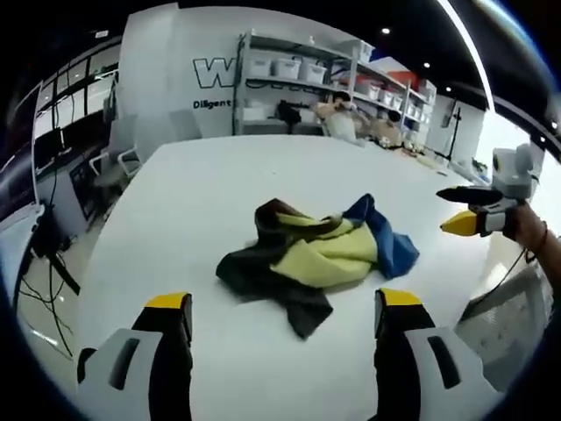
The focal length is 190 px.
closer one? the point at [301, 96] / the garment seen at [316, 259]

the garment seen at [316, 259]

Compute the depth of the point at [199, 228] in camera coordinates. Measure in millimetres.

324 millimetres

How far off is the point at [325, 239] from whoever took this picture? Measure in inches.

11.2 inches

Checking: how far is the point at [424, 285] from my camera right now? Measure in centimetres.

24.3 centimetres

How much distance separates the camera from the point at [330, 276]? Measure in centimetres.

23.1 centimetres

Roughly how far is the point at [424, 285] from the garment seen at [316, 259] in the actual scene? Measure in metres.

0.221 metres

